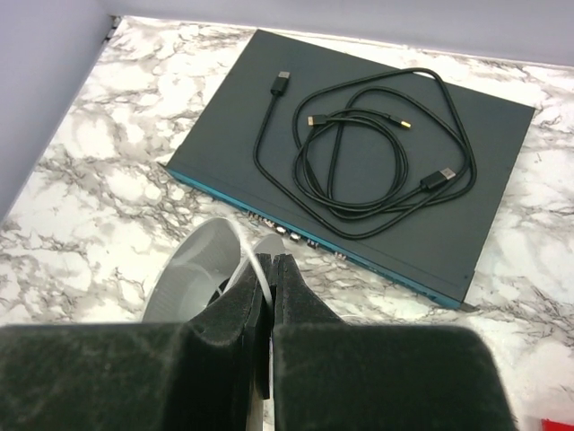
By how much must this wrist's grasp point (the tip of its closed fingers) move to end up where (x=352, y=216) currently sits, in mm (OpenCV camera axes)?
(85, -20, 296)

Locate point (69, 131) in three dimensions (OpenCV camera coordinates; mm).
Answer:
(-407, -159, 644)

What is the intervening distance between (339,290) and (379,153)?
194mm

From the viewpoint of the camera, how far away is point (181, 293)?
33.6cm

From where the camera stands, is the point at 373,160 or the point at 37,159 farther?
the point at 37,159

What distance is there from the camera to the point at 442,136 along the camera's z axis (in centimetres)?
47.4

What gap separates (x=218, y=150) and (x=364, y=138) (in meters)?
0.214

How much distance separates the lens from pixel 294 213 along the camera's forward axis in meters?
0.472

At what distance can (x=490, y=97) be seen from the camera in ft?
1.580

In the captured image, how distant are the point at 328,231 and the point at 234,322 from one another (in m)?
0.382

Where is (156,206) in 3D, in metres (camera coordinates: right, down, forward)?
(-0.212, -0.017, 0.561)

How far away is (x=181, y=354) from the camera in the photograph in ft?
0.118

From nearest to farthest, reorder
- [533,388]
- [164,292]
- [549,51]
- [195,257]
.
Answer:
1. [164,292]
2. [195,257]
3. [533,388]
4. [549,51]

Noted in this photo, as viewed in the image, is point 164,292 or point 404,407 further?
point 164,292

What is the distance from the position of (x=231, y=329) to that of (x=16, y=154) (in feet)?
2.470

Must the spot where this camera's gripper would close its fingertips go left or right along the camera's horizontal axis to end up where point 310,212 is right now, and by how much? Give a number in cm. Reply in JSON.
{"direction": "right", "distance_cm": 3.4}

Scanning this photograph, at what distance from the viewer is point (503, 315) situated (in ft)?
1.409

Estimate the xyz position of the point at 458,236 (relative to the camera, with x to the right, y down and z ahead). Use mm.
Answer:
(207, 23, 428)

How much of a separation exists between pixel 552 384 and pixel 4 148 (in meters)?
0.887

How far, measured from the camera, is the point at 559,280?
0.432m

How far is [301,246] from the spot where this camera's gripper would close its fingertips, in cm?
35.3

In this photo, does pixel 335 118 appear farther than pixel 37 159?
No

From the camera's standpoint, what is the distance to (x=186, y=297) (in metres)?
0.342

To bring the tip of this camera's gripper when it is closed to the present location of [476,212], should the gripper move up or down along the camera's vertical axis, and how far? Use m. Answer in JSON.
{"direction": "up", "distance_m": 0.026}

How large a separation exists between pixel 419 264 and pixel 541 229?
180 mm

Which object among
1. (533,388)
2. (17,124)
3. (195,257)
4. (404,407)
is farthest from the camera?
(17,124)

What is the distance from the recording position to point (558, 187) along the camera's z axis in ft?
1.543
